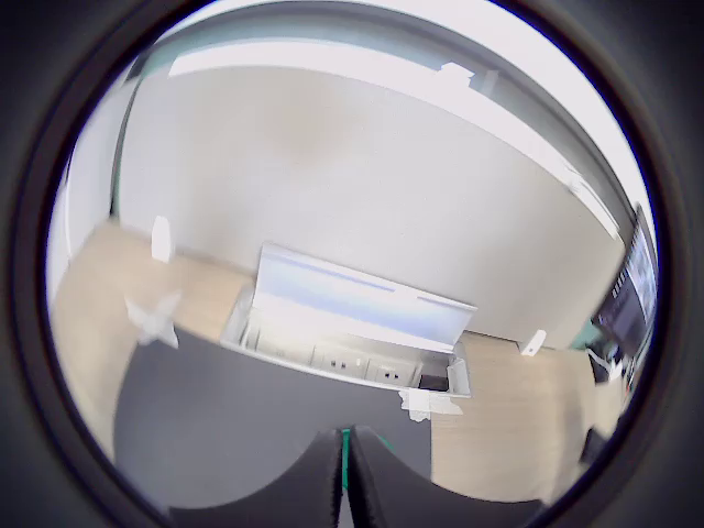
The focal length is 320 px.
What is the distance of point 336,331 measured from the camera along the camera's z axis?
43.1cm

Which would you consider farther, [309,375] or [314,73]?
[309,375]

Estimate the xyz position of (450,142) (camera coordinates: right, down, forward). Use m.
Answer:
(0.102, -0.140, 0.292)

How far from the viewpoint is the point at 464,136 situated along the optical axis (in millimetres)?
284

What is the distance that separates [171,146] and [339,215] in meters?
0.27

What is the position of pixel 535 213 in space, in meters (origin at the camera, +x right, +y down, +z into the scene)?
(0.235, -0.077, 0.329)

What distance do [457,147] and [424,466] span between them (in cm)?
36.4

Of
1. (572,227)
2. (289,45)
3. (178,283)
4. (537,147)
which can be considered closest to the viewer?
(289,45)

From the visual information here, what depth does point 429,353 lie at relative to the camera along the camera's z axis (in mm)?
443

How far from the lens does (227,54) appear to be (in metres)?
0.22

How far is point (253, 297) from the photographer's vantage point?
1.394ft

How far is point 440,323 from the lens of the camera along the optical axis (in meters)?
0.44

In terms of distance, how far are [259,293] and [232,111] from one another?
260 millimetres

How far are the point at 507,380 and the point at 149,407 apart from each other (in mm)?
532

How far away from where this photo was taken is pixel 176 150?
31.4 centimetres

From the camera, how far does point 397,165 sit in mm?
318

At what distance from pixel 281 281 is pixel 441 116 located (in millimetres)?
294

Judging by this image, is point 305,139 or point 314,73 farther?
point 305,139

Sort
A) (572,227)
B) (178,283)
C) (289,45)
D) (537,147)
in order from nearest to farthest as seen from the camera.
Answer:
(289,45) → (537,147) → (572,227) → (178,283)

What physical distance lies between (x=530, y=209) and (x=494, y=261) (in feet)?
0.31

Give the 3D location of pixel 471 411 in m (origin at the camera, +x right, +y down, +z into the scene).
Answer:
(0.163, 0.196, 0.362)

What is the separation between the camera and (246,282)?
0.44m

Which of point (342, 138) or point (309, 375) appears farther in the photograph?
point (309, 375)
